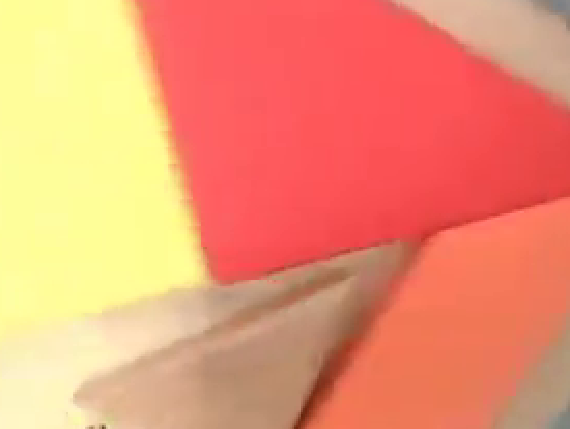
If I drew a straight line from the large red triangle @ (311, 106) to the small wood-coloured triangle @ (233, 376), how long would it be? Tell me briefly.

About 46mm apart.

What's the depth of the large red triangle @ (311, 106) in this frame? Tell me briefly.

About 145mm.

Give the depth of the large yellow triangle @ (23, 191) relative to the camera. Tell me briefly.

Maybe 142mm.

Could you estimate how far the small wood-coloured triangle @ (233, 376) is from the camera? Answer in a sentence.

That's 155mm.

Distance of pixel (141, 158) from the lens? Answer in a sentence.

I'd say 143mm.

Not the pixel distance, the real one: how far is pixel (544, 27) from the large yellow triangle @ (23, 191)? Answer in a sentence.

The distance is about 81mm.

